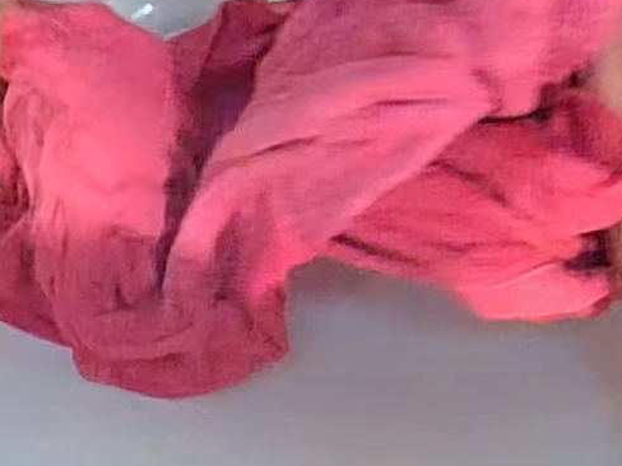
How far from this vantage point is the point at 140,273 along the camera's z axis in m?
0.321

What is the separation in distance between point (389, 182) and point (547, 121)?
2.39 inches

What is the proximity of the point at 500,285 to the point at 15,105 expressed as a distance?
8.42 inches

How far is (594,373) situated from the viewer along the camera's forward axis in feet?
1.247

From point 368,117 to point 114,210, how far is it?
11.6 centimetres

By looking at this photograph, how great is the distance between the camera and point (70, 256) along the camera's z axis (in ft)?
1.051

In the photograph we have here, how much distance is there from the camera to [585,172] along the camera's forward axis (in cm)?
24.8

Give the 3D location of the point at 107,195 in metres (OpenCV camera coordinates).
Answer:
(-0.082, -0.015, 0.302)

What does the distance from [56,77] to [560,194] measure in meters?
0.188

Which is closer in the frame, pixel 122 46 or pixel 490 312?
pixel 490 312

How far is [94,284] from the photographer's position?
321 millimetres

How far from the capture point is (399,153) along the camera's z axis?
25.7 cm

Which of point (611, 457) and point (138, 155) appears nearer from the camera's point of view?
point (138, 155)

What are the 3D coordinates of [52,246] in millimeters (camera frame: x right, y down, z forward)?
(-111, 6, 321)

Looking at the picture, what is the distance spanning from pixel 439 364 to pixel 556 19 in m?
0.220

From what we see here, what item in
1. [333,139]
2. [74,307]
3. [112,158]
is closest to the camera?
[333,139]

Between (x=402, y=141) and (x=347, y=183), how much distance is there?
0.024 meters

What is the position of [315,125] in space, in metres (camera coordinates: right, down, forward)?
(0.001, -0.037, 0.261)

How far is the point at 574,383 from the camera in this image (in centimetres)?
38.7

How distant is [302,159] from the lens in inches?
10.47

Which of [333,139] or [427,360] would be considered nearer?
[333,139]

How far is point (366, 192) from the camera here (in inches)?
10.31

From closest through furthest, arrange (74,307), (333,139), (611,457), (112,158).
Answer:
(333,139), (112,158), (74,307), (611,457)
